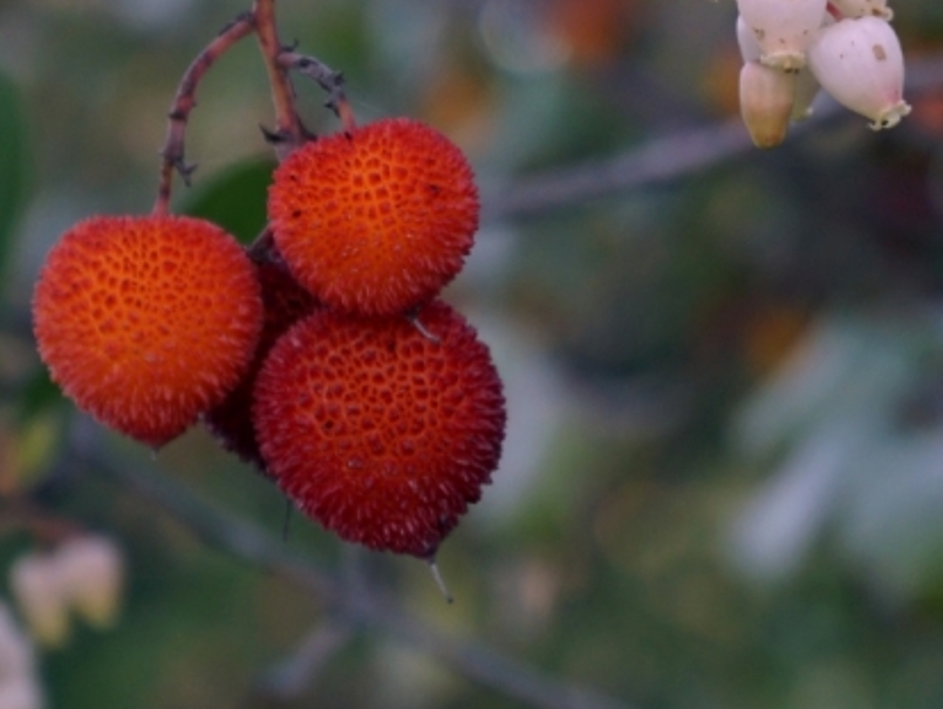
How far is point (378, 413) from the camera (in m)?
0.39
